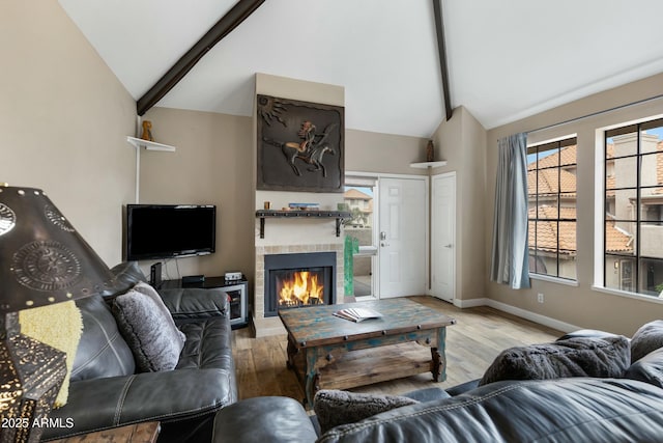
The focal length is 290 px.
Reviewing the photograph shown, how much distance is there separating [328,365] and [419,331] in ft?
2.42

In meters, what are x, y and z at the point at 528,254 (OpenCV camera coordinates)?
(2.62, 0.44, 3.89)

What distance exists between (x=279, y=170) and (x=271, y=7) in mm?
1605

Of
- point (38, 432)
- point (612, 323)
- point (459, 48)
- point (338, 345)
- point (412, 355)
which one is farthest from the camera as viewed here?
point (459, 48)

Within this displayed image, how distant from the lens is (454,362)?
262 cm

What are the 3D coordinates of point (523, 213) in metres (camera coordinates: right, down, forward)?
(2.42, -0.10, 3.70)

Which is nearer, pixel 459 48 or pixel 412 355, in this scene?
pixel 412 355

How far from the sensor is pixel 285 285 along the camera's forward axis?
139 inches

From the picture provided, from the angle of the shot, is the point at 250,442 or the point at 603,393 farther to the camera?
the point at 250,442

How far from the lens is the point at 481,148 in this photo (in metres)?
4.34

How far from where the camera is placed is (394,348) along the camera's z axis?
104 inches

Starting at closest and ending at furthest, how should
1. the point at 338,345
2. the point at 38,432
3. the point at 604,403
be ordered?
the point at 604,403 < the point at 38,432 < the point at 338,345

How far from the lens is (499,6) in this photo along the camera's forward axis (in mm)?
2910

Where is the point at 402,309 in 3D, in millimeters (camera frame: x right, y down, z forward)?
(602, 746, 2488)

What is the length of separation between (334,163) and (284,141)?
662mm

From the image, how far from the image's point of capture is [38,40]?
1.57 meters

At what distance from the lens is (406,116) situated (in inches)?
175

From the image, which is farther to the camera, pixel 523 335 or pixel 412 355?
pixel 523 335

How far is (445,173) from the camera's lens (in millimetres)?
4520

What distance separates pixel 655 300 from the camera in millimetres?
2660

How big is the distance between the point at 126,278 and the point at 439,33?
3981 mm

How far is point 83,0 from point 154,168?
1.92 m

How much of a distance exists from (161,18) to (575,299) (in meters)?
4.92
